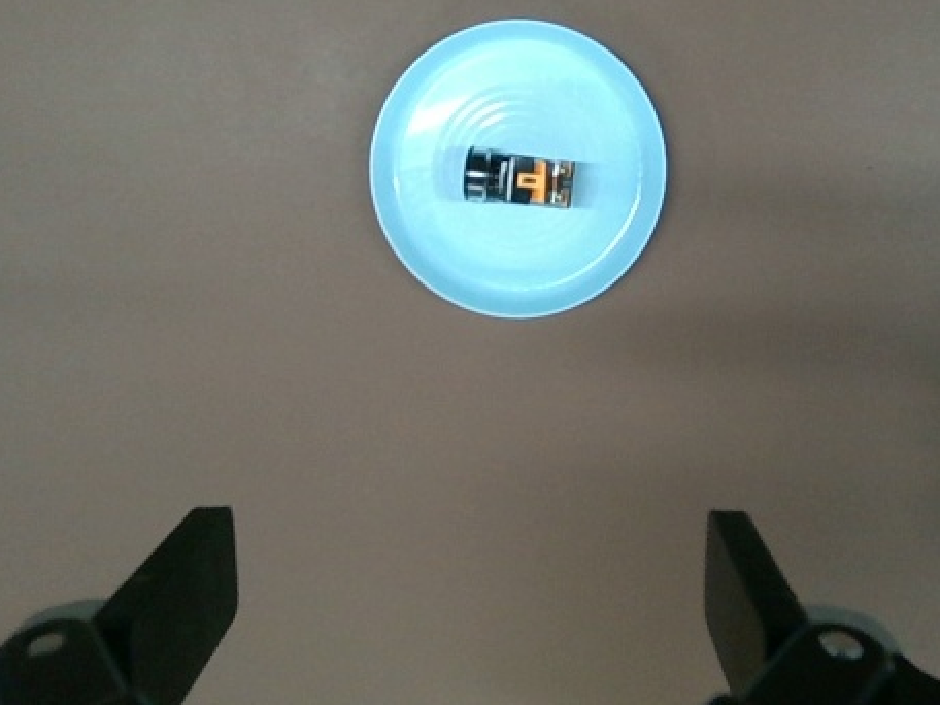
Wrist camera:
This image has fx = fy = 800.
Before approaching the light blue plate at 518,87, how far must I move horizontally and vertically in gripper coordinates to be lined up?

0.8 centimeters to the right and 13.5 centimeters up

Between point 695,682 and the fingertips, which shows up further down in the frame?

point 695,682

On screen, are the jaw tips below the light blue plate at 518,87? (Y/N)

Y

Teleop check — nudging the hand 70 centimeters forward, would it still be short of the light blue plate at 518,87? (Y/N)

N

